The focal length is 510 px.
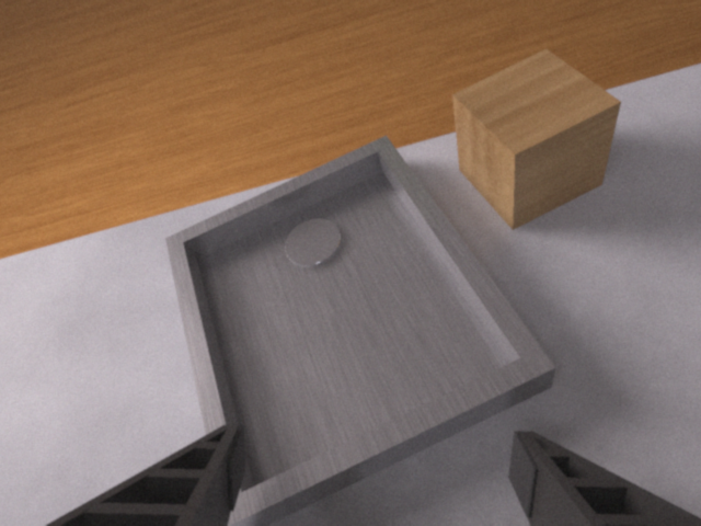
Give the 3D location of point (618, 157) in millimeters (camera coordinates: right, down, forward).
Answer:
(107, -42, 206)

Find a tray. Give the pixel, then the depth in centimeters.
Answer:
(344, 332), 18.5 centimeters

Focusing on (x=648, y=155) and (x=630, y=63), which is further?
(x=630, y=63)

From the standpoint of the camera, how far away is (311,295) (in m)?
0.20

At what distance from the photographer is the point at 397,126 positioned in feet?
4.37

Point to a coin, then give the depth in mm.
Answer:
(313, 242), 211 mm

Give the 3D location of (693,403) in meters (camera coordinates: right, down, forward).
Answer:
(0.099, 0.041, 0.149)

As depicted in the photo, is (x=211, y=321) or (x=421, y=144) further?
(x=421, y=144)

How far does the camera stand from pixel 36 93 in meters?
1.92

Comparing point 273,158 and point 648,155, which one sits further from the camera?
point 273,158

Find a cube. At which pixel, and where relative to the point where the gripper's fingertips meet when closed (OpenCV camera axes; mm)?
(533, 136), offset (53, -92, 30)

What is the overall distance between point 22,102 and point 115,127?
559 millimetres

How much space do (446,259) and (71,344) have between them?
16.1 centimetres

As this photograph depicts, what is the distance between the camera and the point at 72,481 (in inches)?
7.09

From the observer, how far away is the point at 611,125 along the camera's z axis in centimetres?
17.5

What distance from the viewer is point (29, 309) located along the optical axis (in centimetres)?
23.5

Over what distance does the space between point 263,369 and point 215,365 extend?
0.02 metres

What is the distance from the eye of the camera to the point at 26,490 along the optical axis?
182 millimetres

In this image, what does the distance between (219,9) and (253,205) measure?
2033 mm

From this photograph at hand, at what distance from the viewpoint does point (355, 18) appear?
1685mm
